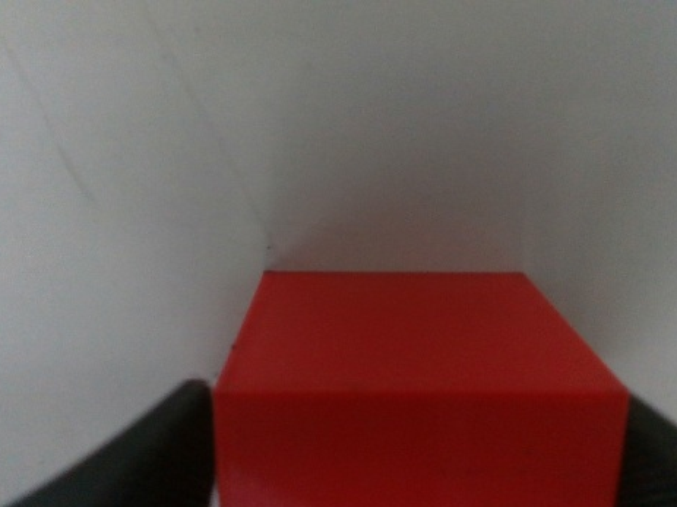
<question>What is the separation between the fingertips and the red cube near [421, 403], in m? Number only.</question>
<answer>0.038</answer>
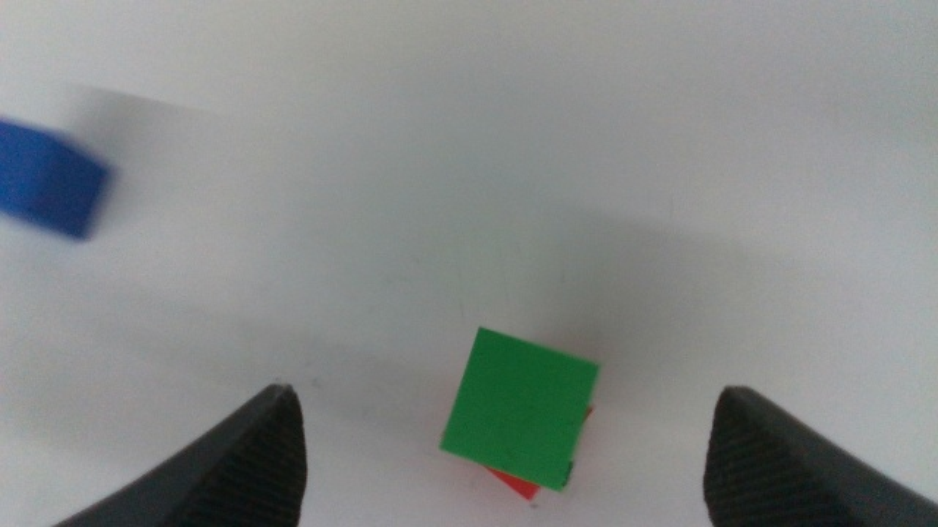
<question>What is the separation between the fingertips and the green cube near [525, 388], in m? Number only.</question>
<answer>0.140</answer>
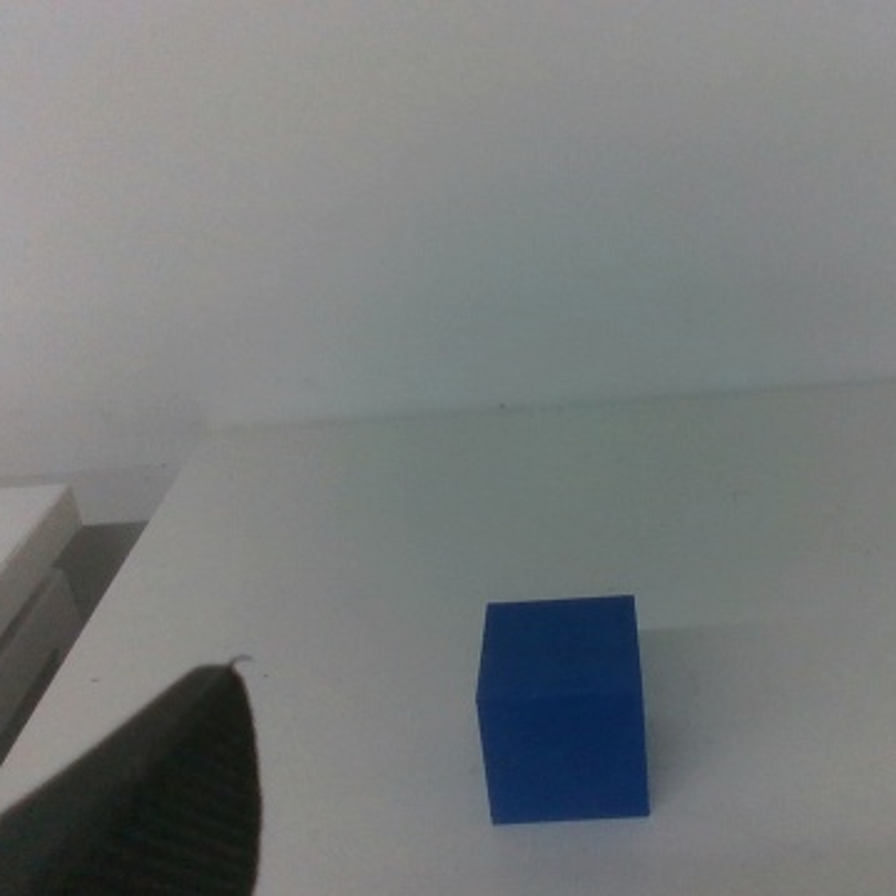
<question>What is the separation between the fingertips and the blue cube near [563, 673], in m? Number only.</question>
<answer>0.228</answer>
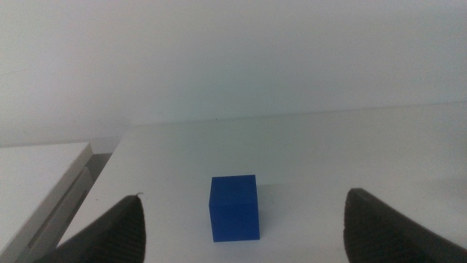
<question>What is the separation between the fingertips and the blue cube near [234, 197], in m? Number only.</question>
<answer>0.228</answer>
